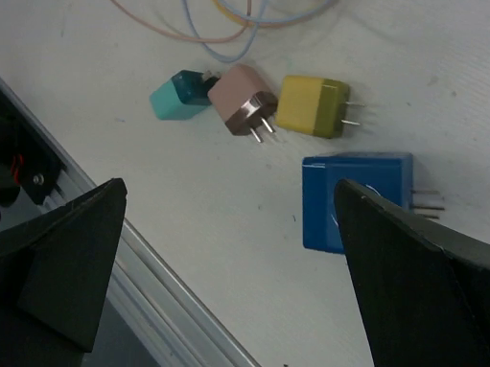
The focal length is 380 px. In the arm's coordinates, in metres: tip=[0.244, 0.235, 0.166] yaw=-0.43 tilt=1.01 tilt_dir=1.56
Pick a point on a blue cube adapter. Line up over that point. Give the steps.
Blue cube adapter: pixel (321, 202)
Going straight down, the gripper lands at: (315, 173)
Offset right in the picture ≈ 0.004 m
Offset up in the picture ≈ -0.018 m
Picture right, in the arm's axes = (cos(yaw), sin(yaw)) = (cos(-0.43), sin(-0.43)) = (0.909, -0.417)
Picture up, in the arm's axes = (-sin(yaw), cos(yaw)) = (0.417, 0.909)
Move = offset right × picture right + offset up × picture up = 0.004 × (0.909, -0.417) + (-0.018) × (0.417, 0.909) = (-0.004, -0.018) m
New position = tip + move = (0.244, 0.235) + (-0.004, -0.018) = (0.240, 0.217) m
Length of the move = √((-0.004)² + (-0.018)²) = 0.018 m
Already lined up (within 0.02 m)? 0.018 < 0.02, so yes
